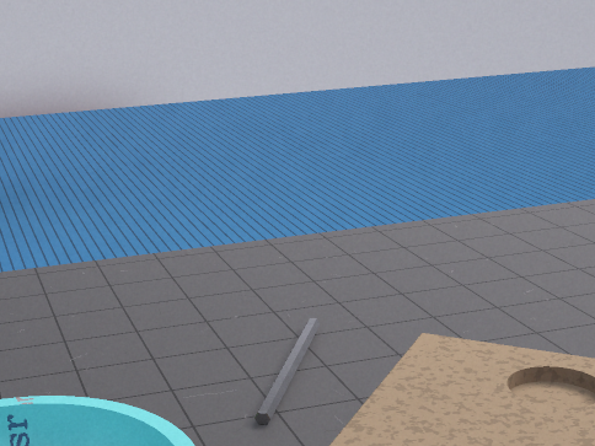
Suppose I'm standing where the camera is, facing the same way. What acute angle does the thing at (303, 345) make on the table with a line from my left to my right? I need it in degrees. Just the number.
78
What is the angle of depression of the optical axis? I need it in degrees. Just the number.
17
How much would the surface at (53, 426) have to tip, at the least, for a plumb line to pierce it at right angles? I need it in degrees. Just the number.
77
